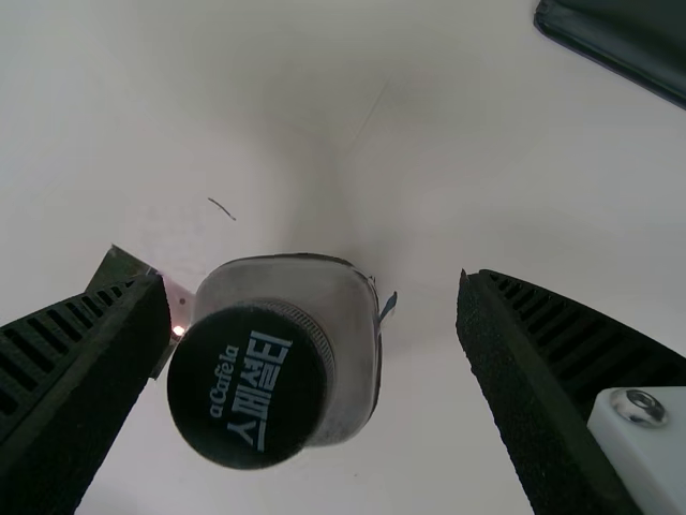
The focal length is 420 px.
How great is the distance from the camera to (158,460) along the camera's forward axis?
0.262 meters

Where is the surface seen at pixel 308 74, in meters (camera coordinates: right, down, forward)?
(-0.023, -0.117, 0.269)

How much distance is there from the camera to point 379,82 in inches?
10.51

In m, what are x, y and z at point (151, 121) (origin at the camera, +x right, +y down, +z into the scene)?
(-0.125, -0.088, 0.273)

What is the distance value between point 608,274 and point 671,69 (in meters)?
0.125

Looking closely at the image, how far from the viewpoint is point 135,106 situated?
0.898ft

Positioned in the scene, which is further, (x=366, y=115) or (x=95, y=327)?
(x=366, y=115)

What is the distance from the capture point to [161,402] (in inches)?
10.38

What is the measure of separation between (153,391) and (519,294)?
0.243m

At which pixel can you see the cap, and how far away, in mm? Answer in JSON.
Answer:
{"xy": [249, 392], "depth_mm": 95}

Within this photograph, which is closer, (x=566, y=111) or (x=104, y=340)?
(x=104, y=340)

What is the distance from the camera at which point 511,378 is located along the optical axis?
81 millimetres

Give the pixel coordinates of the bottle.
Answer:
(343, 355)

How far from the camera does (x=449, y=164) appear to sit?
263 mm

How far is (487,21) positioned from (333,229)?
164 millimetres

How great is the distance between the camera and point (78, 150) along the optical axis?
10.79 inches

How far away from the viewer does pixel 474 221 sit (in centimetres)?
26.0

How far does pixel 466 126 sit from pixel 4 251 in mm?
310

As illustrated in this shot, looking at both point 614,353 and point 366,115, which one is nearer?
point 614,353
